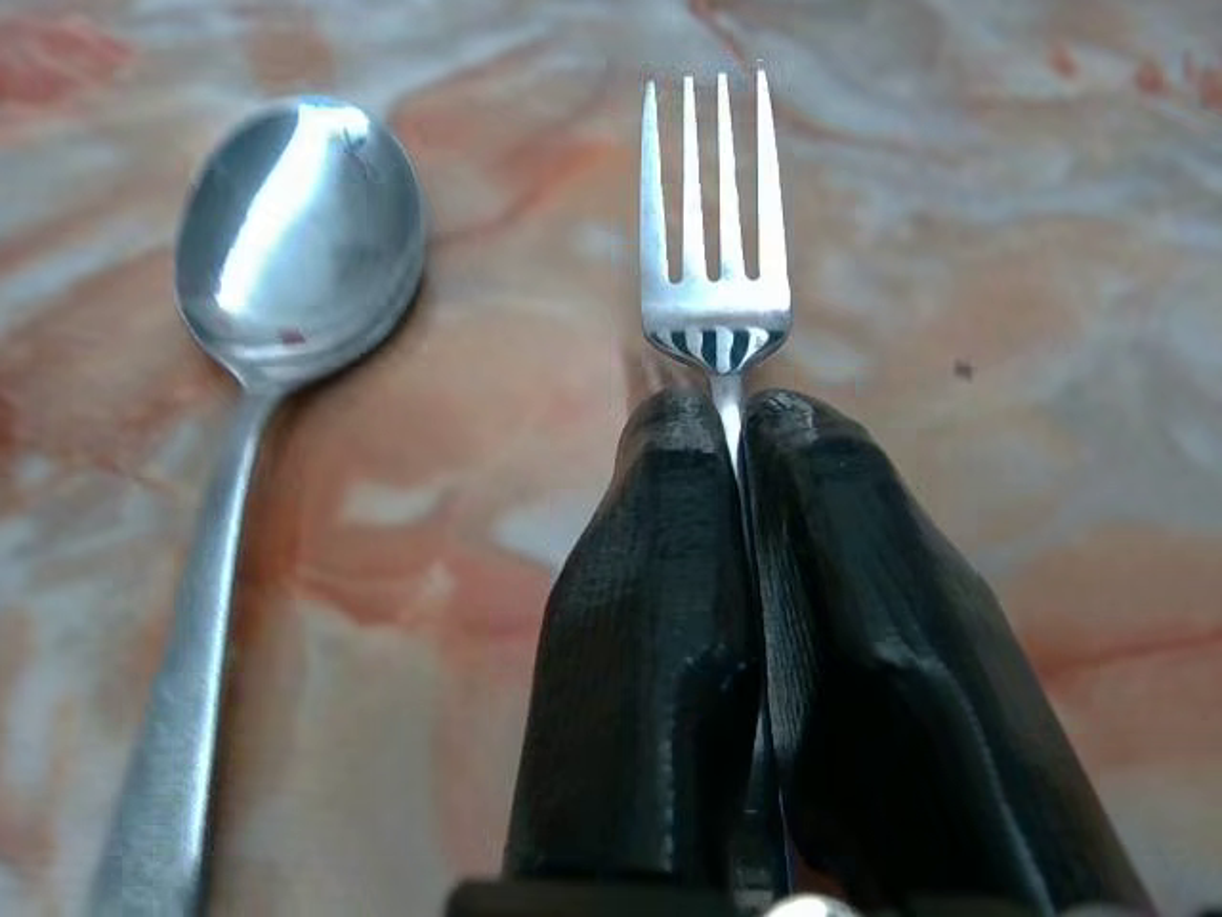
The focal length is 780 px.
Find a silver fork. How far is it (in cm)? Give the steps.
Location: (718, 325)
Edges: (643, 293), (789, 285)
Apparent size = √((789 - 643)² + (293 - 285)²) = 146 px
Actual size ≈ 2.7 cm
Distance from the camera = focal length · actual size / apparent size = 780 · 2.7 / 146 = 14.4 cm
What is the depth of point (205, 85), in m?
0.18
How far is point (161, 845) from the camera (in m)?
0.08
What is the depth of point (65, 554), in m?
0.10
